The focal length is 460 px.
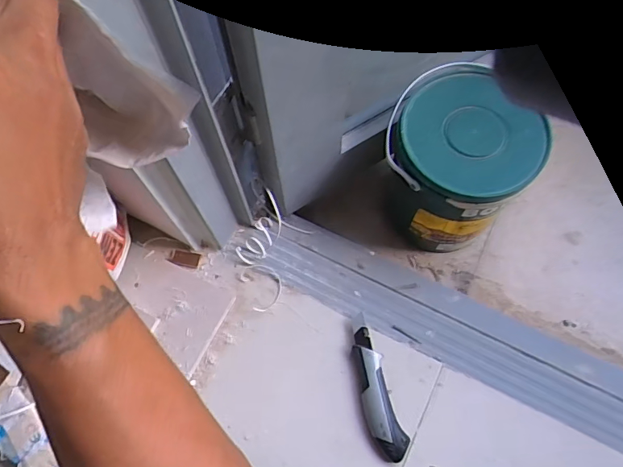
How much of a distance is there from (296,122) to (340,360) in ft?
0.970

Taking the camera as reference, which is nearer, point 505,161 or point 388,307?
point 505,161

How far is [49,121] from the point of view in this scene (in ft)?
0.691

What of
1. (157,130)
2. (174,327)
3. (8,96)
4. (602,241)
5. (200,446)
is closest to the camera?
(8,96)

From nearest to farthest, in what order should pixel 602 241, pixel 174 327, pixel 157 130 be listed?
pixel 157 130 → pixel 174 327 → pixel 602 241

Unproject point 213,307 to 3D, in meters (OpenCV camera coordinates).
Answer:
(-0.128, 0.097, 0.608)

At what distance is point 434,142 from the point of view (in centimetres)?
54.2

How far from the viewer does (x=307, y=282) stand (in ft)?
2.051

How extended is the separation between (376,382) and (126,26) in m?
0.452

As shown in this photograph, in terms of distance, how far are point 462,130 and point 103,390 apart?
18.61 inches

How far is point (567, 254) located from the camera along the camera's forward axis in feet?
2.467

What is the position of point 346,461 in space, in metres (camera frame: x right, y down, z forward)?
(0.041, 0.270, 0.547)

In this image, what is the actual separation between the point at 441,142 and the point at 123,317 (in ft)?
1.386

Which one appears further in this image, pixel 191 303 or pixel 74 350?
pixel 191 303

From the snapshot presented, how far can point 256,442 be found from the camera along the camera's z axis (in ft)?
1.850

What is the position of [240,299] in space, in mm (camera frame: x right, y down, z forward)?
(-94, 88, 613)

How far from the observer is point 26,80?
199mm

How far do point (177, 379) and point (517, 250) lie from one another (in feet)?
1.921

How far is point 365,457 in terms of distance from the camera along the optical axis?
1.787 feet

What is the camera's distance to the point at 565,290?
27.60 inches

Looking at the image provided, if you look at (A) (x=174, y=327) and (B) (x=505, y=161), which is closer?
(B) (x=505, y=161)

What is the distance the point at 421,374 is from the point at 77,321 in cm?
46.2

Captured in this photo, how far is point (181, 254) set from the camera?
2.054ft
